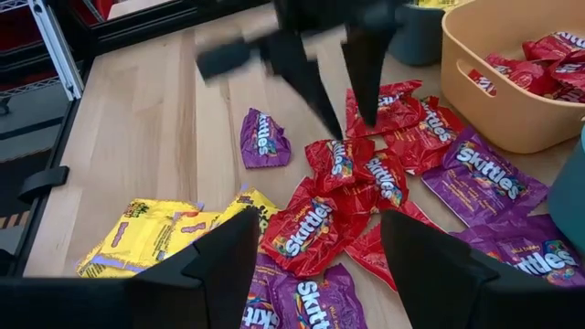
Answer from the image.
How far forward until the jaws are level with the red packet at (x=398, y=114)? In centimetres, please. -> around 20.1 cm
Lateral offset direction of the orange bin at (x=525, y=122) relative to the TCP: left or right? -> right
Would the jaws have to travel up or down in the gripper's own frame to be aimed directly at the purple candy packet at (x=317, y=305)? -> down
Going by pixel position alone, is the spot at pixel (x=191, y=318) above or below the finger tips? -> below
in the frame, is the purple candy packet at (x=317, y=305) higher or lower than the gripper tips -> lower
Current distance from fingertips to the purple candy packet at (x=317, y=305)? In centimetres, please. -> around 13.5 cm
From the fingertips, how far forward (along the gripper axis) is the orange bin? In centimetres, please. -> around 12.7 cm
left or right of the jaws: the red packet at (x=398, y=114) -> right
